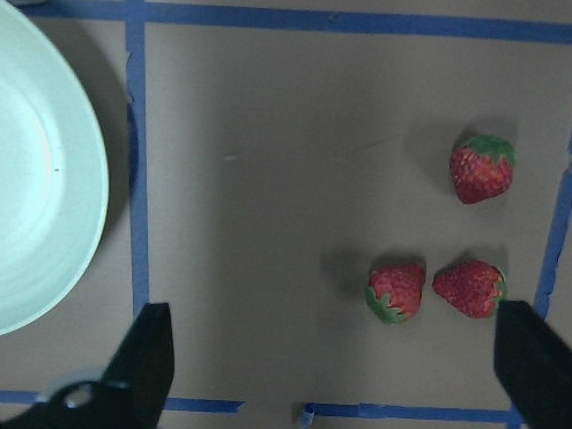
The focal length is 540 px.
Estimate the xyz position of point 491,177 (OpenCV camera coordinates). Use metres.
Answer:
(0.100, -0.018, 0.262)

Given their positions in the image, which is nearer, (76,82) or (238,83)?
(76,82)

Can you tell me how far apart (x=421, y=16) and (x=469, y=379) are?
0.221 meters

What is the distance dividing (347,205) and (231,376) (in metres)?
0.132

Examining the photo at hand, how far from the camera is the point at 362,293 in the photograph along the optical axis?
32.0 centimetres

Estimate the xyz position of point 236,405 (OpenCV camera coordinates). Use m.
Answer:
(-0.031, 0.120, 0.348)

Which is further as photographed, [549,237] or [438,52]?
[549,237]

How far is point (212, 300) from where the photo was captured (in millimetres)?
322

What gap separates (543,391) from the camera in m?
0.117

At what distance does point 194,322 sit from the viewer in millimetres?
327

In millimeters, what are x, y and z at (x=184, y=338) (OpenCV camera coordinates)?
(-61, 74, 332)

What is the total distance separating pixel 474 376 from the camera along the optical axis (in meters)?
0.341

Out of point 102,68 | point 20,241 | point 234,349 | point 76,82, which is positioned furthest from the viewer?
point 234,349

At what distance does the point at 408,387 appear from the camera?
0.344 metres

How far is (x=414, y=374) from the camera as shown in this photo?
0.340 metres

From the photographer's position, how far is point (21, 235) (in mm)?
301

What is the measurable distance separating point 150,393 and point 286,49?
0.192 metres

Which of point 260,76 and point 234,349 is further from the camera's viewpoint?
point 234,349

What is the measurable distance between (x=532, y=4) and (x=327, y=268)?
17.5 cm

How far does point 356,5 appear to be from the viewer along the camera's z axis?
0.262 meters

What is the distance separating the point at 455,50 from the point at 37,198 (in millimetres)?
233

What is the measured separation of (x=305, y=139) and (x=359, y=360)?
143 mm

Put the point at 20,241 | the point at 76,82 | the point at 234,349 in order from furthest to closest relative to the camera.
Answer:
1. the point at 234,349
2. the point at 20,241
3. the point at 76,82
